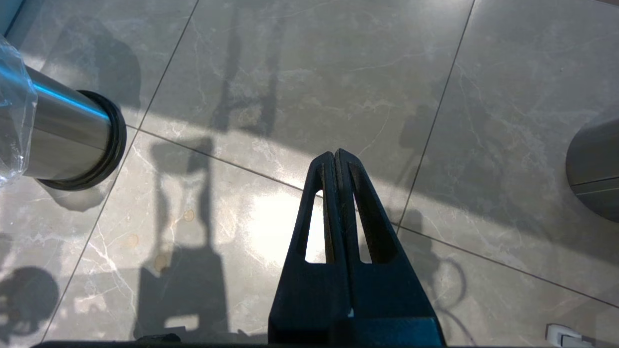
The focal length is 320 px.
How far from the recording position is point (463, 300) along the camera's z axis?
58.6 cm

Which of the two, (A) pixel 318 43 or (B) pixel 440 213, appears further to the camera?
(A) pixel 318 43

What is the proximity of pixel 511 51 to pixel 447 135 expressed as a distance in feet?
0.75

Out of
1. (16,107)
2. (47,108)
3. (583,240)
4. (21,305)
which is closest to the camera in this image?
(16,107)

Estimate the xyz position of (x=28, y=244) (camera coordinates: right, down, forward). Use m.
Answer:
(-0.598, 0.150, 0.670)

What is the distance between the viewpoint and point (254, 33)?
0.71 m

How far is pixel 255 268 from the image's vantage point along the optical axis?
0.63 meters

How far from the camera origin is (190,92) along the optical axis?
69.6cm

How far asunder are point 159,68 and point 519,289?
0.86m

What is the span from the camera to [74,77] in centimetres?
71.9

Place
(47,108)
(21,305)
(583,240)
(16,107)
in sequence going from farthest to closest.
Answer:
(21,305) → (583,240) → (47,108) → (16,107)

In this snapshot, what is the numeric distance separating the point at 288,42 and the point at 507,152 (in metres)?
0.51

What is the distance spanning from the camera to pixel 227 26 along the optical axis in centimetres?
71.4

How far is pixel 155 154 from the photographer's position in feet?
2.23

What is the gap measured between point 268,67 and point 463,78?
41.0 centimetres

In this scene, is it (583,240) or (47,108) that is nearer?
(47,108)

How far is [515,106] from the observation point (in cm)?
63.8

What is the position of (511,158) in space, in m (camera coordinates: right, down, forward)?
(0.397, -0.031, 0.622)

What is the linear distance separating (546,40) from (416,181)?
407mm

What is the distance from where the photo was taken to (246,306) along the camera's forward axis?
2.022ft

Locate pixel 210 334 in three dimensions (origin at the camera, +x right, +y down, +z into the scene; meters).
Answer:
(-0.191, 0.310, 0.608)

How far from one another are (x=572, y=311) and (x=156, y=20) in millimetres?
1038

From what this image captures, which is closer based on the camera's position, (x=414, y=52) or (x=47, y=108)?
(x=47, y=108)
